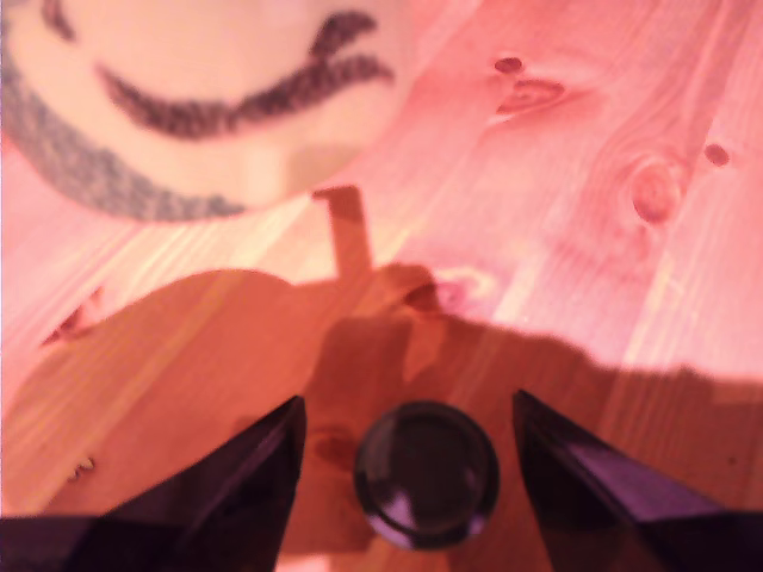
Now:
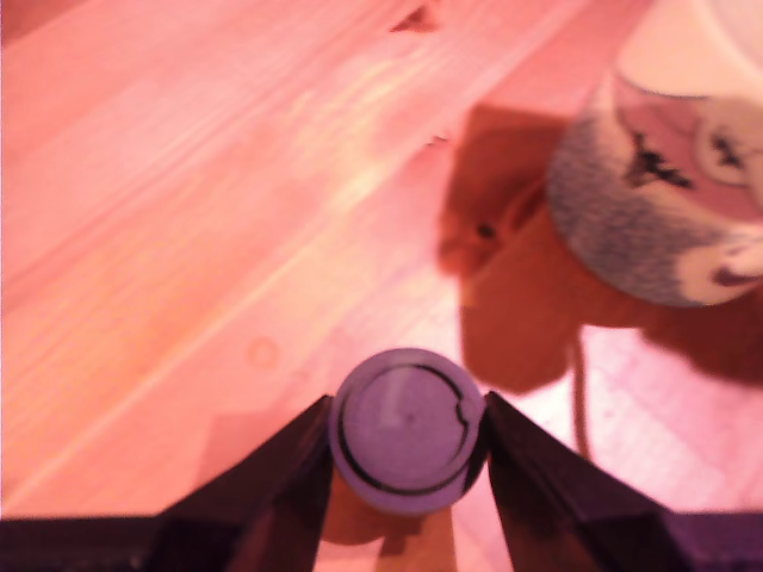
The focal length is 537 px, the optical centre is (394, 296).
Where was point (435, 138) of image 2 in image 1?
[81, 469]
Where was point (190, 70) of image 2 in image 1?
out of view
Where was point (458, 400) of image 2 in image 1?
moved
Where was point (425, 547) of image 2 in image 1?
out of view
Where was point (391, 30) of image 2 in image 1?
[43, 345]
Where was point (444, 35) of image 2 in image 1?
[101, 335]
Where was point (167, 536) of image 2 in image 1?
on the gripper
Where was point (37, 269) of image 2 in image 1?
out of view
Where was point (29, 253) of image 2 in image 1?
out of view
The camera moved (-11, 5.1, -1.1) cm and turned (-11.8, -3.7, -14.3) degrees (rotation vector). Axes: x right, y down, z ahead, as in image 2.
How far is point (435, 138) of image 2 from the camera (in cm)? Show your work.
In image 1: (81, 469)
Lens distortion: small
Without the rotation = (81, 469) rotated by (11.8, 3.7, 14.3) degrees = (116, 278)
Disparity in x = 116 − 435 = -319 px
Pixels from centre = 116 − 394 = -278 px
Depth = (focal length × move right − pixels from centre × move ahead) / disparity = (537 × (-11) − (-278) × (-1.1)) / (-319) = (-5907 − 305.8) / (-319) = -6212.8 / (-319) = 19.5 cm
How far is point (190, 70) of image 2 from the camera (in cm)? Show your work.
In image 1: out of view, so can't triangulate
Depth ≈ 20.3 cm
